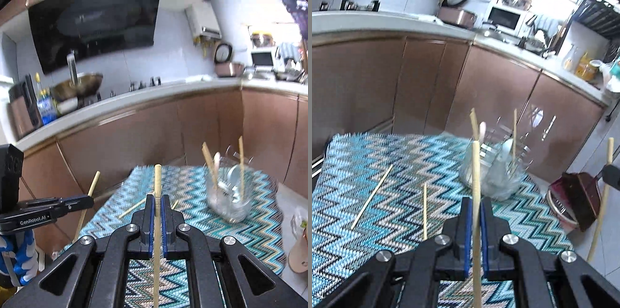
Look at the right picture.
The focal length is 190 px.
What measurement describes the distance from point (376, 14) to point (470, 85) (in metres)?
0.830

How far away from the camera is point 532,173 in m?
1.268

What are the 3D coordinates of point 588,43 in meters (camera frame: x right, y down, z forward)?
(0.975, -0.900, 1.106)

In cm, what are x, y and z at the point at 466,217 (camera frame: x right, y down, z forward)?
(0.0, 3.6, 10.5)

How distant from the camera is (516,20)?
1.219m

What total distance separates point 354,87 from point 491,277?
549mm

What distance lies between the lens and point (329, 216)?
0.285m

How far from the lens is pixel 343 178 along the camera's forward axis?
0.365m

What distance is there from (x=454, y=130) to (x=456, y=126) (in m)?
0.037

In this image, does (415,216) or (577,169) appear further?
(577,169)

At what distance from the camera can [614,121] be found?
73.1 cm

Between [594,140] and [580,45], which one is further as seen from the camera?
[580,45]

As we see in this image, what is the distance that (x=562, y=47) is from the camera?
1.216m

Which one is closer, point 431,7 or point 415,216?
point 415,216

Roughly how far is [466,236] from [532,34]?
4.722ft

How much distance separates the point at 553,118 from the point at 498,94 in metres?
0.364

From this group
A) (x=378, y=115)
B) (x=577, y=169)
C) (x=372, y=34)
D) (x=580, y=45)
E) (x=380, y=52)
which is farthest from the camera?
(x=580, y=45)

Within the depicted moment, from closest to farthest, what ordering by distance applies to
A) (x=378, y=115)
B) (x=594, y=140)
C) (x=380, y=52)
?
1. (x=380, y=52)
2. (x=378, y=115)
3. (x=594, y=140)

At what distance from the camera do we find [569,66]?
1.211 metres

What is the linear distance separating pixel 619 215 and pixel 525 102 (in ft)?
2.648

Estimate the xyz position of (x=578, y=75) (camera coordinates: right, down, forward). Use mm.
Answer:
(875, -622, 1204)

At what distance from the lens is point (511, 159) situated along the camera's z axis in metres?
0.404

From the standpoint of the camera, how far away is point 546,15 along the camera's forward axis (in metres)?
0.978
